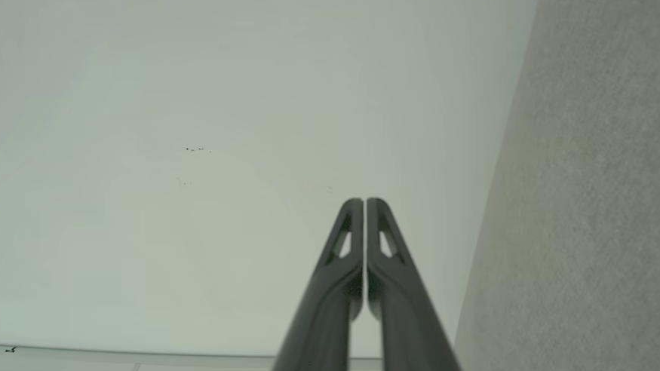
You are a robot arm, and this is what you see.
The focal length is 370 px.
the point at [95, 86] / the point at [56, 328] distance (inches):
33.7
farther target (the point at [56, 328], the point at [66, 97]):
point at [56, 328]
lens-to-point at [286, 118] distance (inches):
25.9
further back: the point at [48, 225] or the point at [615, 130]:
point at [48, 225]
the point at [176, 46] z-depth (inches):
23.9
